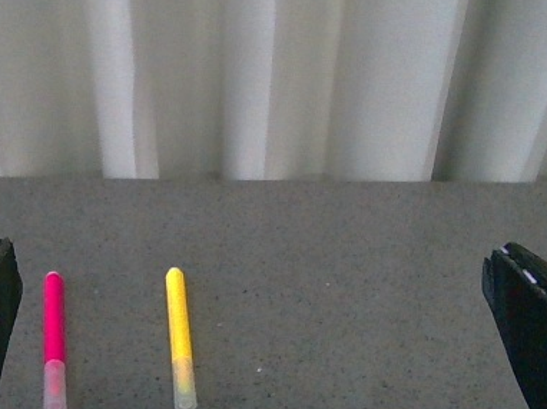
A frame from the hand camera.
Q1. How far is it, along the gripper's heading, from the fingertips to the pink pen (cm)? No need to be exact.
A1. 25 cm

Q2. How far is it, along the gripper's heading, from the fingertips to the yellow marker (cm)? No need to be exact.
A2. 24 cm

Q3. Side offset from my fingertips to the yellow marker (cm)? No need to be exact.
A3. 2 cm left

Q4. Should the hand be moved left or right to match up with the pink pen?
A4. left

